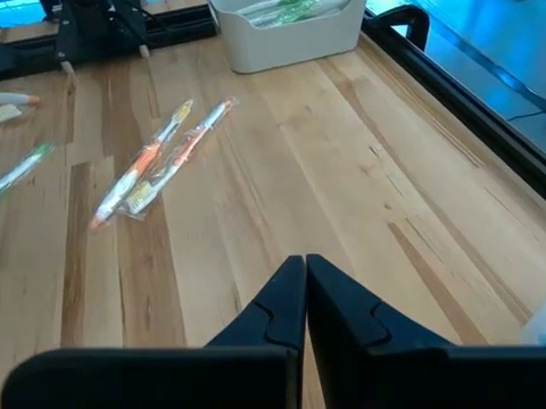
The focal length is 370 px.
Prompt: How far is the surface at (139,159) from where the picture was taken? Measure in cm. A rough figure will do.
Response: 38

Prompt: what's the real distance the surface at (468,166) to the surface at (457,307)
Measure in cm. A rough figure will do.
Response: 15

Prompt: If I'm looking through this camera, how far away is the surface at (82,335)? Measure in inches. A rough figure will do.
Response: 10

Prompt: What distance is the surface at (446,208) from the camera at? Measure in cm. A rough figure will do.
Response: 32

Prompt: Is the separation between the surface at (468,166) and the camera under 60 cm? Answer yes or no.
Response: yes

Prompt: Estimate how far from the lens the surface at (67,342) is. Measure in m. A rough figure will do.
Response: 0.26

